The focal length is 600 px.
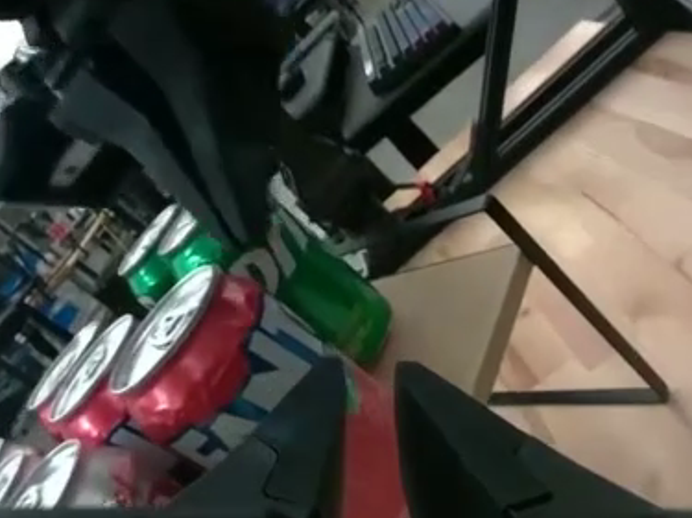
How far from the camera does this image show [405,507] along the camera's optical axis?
0.715 feet

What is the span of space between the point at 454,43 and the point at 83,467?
84.4 centimetres

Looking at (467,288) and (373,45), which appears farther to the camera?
(373,45)

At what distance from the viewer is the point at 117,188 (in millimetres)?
255

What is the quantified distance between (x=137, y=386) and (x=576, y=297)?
0.751 feet

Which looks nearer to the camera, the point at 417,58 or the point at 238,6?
the point at 238,6

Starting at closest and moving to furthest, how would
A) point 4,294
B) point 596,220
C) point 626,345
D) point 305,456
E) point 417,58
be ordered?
point 305,456
point 626,345
point 596,220
point 417,58
point 4,294

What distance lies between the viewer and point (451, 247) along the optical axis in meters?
0.637

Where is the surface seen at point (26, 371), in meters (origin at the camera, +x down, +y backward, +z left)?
(0.800, -4.094, 2.273)

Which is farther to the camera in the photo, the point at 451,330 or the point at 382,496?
the point at 451,330

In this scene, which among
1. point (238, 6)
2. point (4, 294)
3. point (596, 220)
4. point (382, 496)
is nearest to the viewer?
point (238, 6)

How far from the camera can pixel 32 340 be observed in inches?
161.72

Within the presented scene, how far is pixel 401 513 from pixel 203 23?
0.179 meters

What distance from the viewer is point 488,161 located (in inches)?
25.62

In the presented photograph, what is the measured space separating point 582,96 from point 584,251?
22.6 cm

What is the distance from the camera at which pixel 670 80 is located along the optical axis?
56.1cm

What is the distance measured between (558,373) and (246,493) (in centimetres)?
40.2

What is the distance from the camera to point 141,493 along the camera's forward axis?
0.577 ft

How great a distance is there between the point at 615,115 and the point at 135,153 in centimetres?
52.4

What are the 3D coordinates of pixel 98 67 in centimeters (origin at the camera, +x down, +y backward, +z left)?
(-6.0, -18.6, 7.8)

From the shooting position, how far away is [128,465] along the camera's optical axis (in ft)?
0.601

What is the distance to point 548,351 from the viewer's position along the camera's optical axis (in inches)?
17.45

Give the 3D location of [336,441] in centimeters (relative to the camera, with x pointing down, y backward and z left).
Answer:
(2.3, -7.4, 0.1)
